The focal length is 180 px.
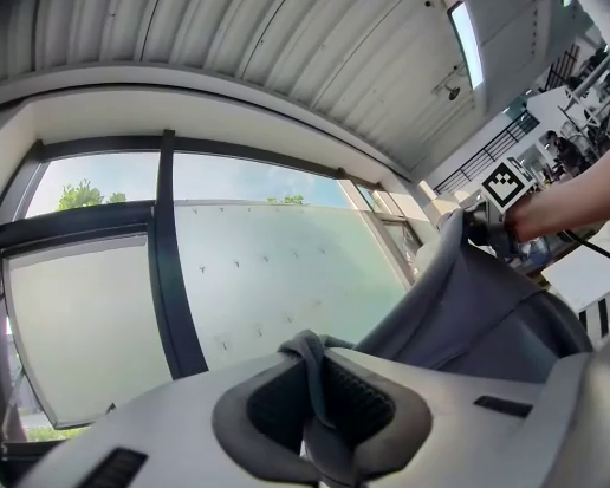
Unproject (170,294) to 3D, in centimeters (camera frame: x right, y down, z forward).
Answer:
(-45.1, 15.9, 50.4)

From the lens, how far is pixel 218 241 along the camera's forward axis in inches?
32.37

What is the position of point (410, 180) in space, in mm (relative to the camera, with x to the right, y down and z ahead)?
(2135, -1351, 3241)

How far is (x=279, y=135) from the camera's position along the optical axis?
133.8cm

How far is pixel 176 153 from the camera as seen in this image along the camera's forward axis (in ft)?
3.20

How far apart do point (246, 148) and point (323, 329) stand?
4.597ft

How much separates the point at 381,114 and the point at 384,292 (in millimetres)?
2074

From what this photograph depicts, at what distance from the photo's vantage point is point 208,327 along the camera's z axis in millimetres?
581

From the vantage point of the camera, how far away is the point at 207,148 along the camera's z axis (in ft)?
3.60

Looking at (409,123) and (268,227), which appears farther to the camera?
(409,123)

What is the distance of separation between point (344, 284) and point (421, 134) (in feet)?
9.48

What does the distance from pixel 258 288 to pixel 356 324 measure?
601mm

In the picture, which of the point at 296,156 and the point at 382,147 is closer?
the point at 296,156

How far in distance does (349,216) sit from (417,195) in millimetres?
1939

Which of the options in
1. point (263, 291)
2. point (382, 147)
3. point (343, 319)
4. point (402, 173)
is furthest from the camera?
point (402, 173)

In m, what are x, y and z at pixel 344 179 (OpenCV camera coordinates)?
(0.445, -0.750, 1.968)

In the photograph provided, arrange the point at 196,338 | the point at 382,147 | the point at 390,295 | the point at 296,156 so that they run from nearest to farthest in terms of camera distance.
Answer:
the point at 196,338 < the point at 390,295 < the point at 296,156 < the point at 382,147

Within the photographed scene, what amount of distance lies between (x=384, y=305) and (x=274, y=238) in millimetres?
913

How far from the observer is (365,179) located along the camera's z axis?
7.936 feet

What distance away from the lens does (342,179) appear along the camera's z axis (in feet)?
6.50

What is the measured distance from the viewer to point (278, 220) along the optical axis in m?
1.12

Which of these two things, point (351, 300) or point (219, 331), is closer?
point (219, 331)

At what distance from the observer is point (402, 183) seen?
2.47 meters
